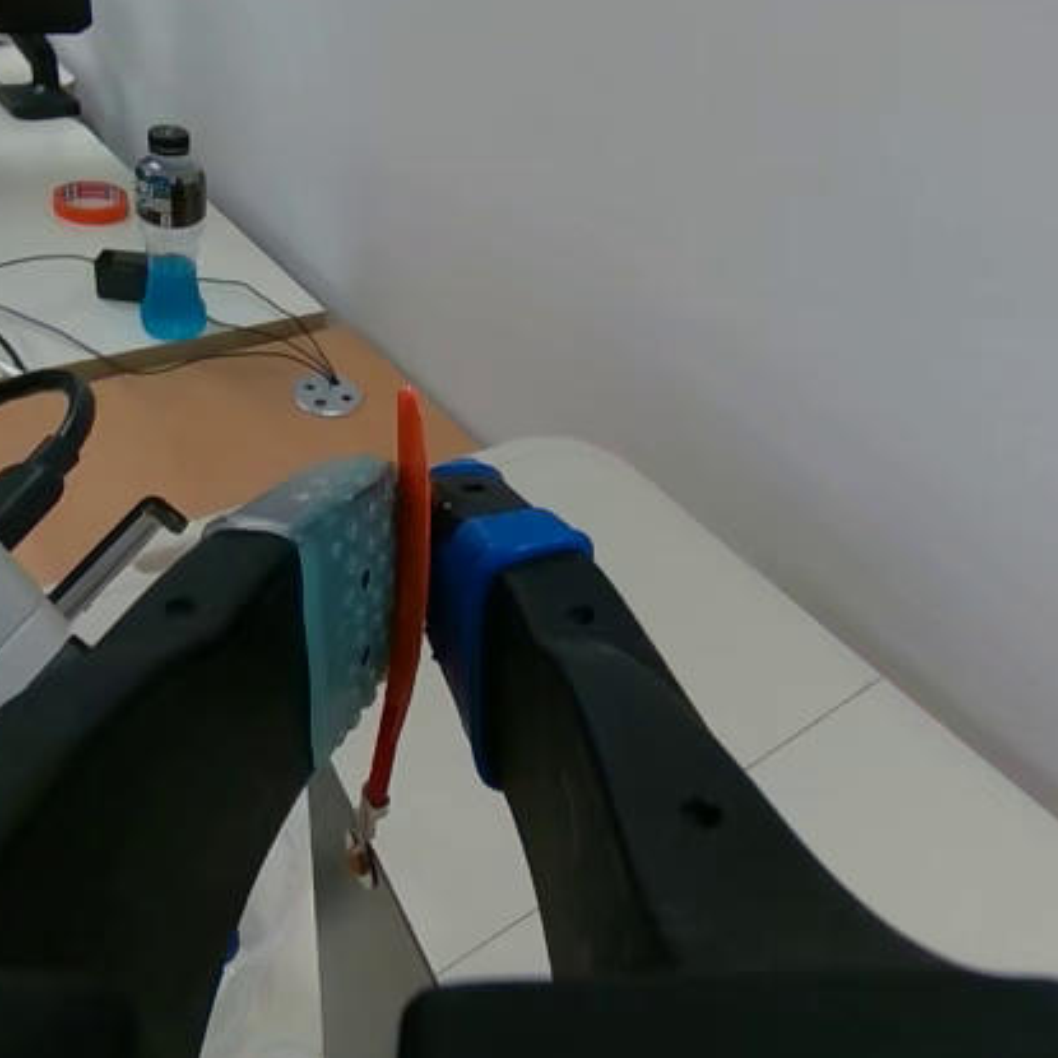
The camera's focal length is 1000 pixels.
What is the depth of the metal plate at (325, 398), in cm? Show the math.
Physical size ≈ 7.1 cm
Opposite edges: (294, 391), (359, 403)
Size in pixels = sqrt((359 - 294)^2 + (403 - 391)^2) = 66 px
Distance from the camera = focal length * physical size / size in pixels = 1000 * 7.1 / 66 = 107.6 cm
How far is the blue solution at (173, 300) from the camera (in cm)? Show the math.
Physical size ≈ 9.4 cm
Opposite edges: (173, 253), (173, 340)
Size in pixels = 340 - 253 = 87 px
Distance from the camera = focal length * physical size / size in pixels = 1000 * 9.4 / 87 = 108.0 cm
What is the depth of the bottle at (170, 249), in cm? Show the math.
Physical size ≈ 22.8 cm
Opposite edges: (170, 126), (170, 340)
Size in pixels = 340 - 126 = 214 px
Distance from the camera = focal length * physical size / size in pixels = 1000 * 22.8 / 214 = 106.5 cm
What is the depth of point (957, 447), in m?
0.648
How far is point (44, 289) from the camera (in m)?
1.125
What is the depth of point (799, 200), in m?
0.688
